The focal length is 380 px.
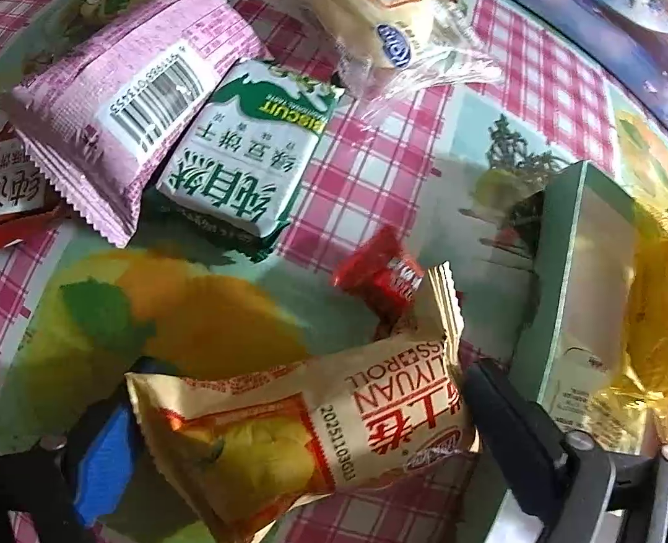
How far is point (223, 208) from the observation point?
0.108 metres

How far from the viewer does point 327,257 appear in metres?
0.137

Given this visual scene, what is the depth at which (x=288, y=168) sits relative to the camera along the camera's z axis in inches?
4.53

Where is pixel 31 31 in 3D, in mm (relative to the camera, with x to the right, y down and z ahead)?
(-172, -137, 132)

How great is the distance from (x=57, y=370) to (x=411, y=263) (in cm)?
13.1

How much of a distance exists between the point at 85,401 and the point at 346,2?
7.10 inches

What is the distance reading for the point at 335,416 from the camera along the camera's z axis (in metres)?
0.087

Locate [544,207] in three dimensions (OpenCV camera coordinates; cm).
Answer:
(10.2, -3.0, 16.1)

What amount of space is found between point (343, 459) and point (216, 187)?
84 mm

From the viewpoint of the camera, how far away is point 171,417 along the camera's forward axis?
8.3cm

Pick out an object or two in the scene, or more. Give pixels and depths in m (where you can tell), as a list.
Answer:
- green biscuit pack (240, 158): 0.113 m
- gold swiss roll pack (289, 438): 0.083 m
- pink pack (128, 103): 0.089 m
- red-brown pack (4, 189): 0.092 m
- small red candy (382, 277): 0.124 m
- clear-wrapped pastry (376, 10)

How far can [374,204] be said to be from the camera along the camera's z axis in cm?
14.6

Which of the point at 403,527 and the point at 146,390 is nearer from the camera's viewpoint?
the point at 146,390

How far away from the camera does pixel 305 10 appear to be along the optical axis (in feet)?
0.467

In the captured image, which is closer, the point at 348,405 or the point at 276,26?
the point at 348,405

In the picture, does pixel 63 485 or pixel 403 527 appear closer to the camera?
pixel 63 485

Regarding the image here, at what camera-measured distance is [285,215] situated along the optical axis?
0.116 metres

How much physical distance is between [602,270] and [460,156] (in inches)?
3.80
